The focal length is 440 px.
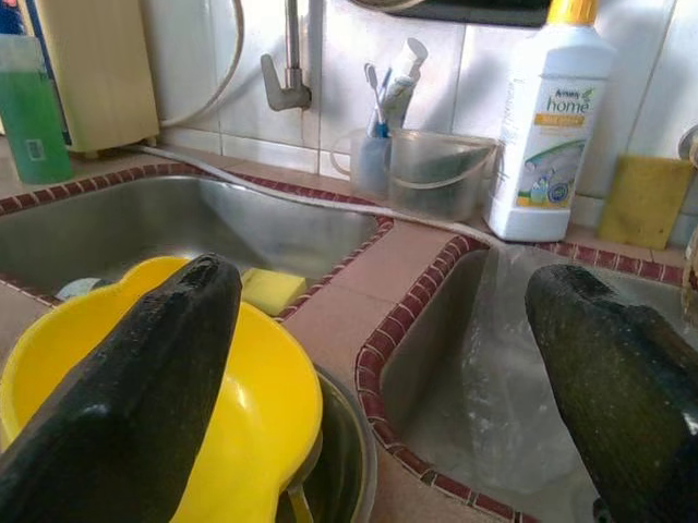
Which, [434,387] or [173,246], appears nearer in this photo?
[434,387]

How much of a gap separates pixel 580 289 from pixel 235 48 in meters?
0.673

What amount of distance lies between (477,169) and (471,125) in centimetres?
10.2

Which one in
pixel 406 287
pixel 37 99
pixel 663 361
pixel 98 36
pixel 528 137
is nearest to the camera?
pixel 663 361

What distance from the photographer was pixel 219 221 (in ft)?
2.161

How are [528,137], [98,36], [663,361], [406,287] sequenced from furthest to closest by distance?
[98,36], [528,137], [406,287], [663,361]

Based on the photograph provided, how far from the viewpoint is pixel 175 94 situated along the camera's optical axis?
724 millimetres

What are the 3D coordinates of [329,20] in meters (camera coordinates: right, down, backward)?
(-0.026, -0.302, -0.558)

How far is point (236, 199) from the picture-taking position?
62.7cm

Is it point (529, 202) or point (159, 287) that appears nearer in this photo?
point (159, 287)

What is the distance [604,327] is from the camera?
0.072 meters

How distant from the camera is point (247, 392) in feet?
0.650

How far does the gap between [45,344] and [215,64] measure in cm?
61.4

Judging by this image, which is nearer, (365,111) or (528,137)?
(528,137)

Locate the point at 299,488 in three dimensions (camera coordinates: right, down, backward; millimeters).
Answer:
(-17, 77, -144)

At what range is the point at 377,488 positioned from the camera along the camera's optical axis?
19.8cm

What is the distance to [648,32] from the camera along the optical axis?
41.7 centimetres

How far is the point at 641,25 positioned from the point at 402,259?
0.321 m

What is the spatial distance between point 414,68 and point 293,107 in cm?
19.5

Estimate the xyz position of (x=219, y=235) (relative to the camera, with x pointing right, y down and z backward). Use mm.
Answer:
(-198, -31, -668)

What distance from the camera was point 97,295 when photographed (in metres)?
0.175

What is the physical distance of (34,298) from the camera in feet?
1.062

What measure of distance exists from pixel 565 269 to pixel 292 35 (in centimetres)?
55.9
